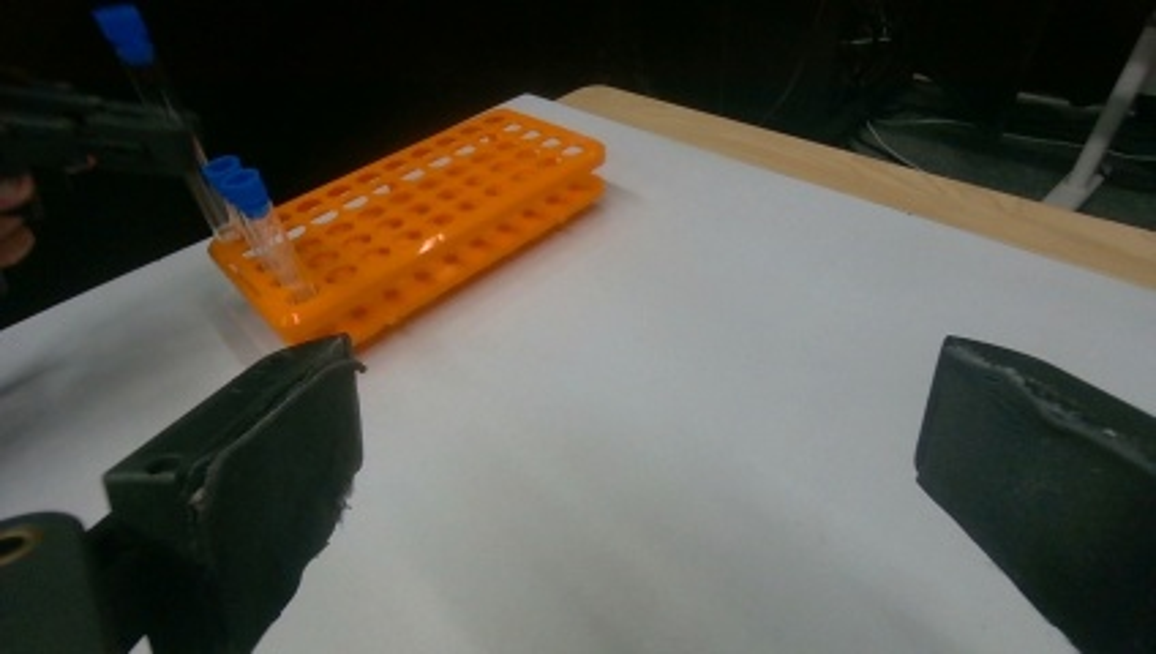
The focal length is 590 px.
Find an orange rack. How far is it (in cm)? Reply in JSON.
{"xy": [423, 216], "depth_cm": 36.5}
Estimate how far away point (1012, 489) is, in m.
0.072
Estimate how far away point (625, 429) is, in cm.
28.8
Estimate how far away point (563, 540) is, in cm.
24.9
